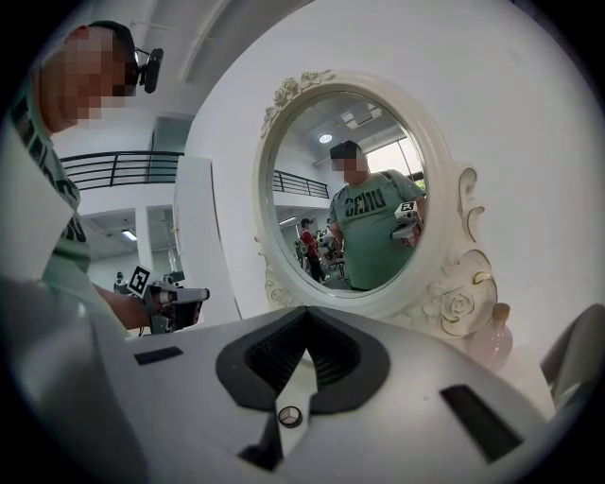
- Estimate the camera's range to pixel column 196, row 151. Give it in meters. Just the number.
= 1.429
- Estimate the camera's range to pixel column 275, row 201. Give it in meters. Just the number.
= 0.508
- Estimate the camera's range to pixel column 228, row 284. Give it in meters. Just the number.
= 0.922
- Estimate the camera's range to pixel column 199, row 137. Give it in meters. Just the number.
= 1.286
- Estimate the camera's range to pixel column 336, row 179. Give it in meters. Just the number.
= 0.356
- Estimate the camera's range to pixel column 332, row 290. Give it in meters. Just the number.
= 0.393
